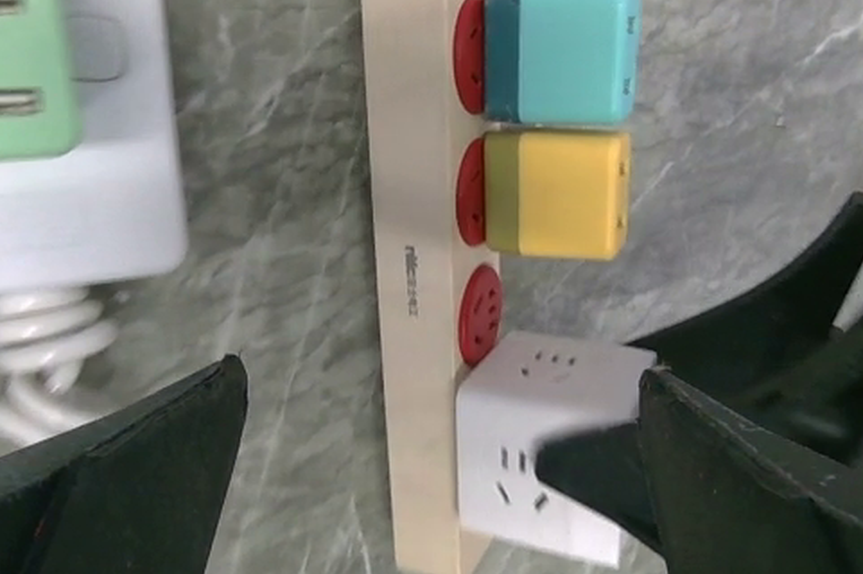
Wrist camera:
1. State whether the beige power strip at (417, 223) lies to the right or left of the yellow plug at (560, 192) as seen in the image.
Left.
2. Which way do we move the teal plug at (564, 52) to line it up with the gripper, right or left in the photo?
Left.
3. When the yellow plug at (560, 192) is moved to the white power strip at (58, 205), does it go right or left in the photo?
Left.
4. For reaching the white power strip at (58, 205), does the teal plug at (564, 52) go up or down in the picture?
Down.
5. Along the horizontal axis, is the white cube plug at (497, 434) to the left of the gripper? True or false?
False.
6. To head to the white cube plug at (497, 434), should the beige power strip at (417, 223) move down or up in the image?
Down.
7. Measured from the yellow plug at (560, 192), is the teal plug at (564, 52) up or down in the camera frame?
Up.
